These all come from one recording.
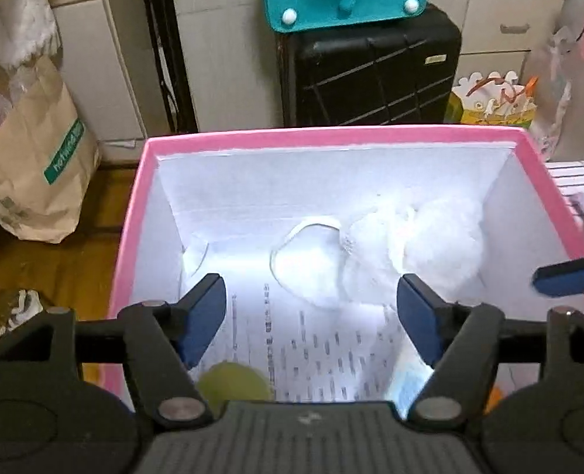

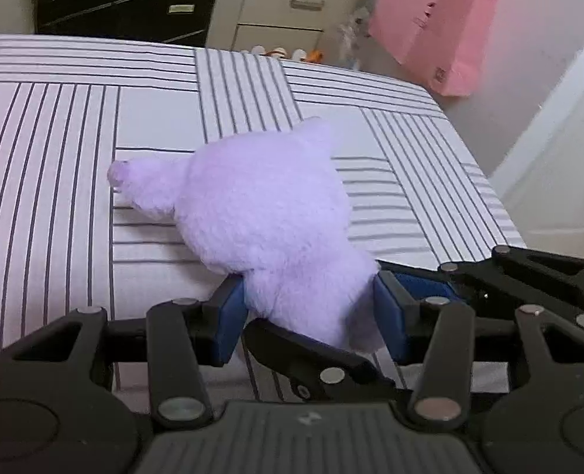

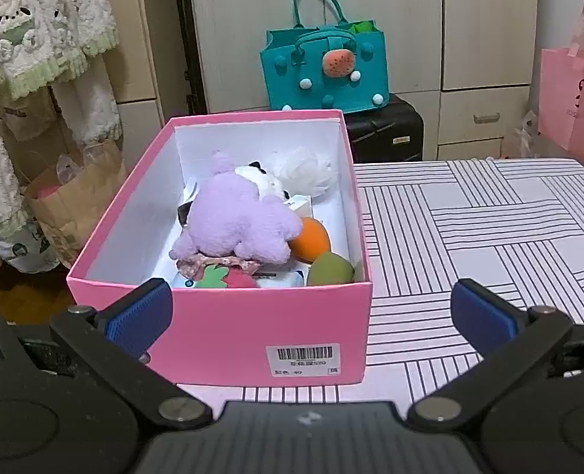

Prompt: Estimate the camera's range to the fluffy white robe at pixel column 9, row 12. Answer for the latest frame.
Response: approximately 70.5 cm

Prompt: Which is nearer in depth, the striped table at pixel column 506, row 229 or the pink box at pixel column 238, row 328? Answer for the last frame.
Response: the pink box

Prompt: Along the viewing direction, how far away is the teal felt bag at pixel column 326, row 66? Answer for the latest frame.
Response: approximately 94.9 cm

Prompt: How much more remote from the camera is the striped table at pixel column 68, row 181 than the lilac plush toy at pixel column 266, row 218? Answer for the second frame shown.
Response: approximately 5.5 cm

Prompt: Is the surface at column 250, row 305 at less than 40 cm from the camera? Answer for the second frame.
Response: yes

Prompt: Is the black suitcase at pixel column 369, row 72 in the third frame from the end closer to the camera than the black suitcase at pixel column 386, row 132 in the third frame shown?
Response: yes

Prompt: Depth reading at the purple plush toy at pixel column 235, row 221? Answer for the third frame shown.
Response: approximately 37.4 cm

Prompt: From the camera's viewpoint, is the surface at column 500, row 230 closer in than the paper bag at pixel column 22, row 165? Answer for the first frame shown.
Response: yes

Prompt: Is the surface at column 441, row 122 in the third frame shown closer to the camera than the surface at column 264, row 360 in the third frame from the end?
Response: no

